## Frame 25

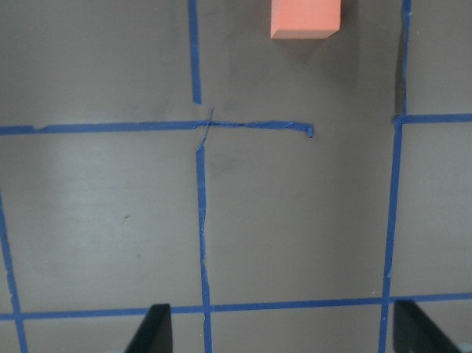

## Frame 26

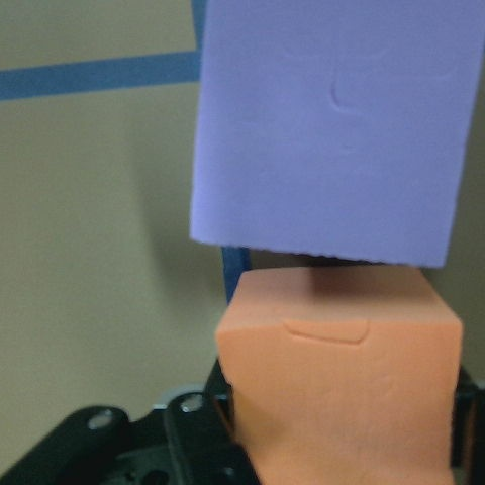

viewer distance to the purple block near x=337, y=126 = 100 millimetres.
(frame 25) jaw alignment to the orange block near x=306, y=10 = Right: 37 millimetres / up: 199 millimetres.
